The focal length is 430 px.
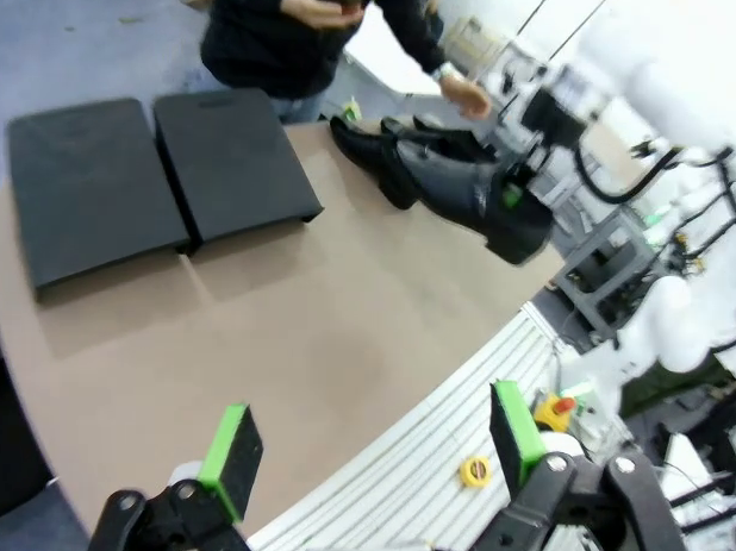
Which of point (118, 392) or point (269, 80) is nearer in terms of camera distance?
point (118, 392)

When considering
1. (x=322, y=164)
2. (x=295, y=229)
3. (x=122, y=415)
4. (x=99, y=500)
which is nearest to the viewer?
(x=99, y=500)

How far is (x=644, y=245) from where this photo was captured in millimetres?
2081

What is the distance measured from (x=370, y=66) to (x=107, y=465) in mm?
1277

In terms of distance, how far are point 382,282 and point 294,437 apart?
1.050 ft

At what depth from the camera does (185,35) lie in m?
2.469

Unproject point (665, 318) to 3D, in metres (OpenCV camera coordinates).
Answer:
(0.620, 0.088, 0.751)

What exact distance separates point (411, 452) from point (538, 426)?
1.082 ft

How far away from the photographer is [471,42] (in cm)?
341.4

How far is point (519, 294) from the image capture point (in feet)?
3.007

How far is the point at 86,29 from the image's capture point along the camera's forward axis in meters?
2.050

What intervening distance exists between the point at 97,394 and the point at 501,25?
4020mm

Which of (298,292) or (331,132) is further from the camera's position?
(331,132)

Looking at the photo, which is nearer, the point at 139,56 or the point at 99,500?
the point at 99,500

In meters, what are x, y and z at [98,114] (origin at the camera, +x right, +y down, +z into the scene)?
(-0.380, -0.228, 0.498)

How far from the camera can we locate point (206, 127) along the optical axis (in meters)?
0.602

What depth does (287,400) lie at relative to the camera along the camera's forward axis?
53.6 centimetres

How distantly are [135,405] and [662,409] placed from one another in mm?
3398

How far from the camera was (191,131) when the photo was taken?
0.584m

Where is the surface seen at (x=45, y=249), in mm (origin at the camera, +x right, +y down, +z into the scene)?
(-375, -32, 405)

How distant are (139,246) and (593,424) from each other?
103.8 centimetres

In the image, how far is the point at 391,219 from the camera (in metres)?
0.853

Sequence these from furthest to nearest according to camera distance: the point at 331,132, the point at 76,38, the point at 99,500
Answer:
1. the point at 76,38
2. the point at 331,132
3. the point at 99,500
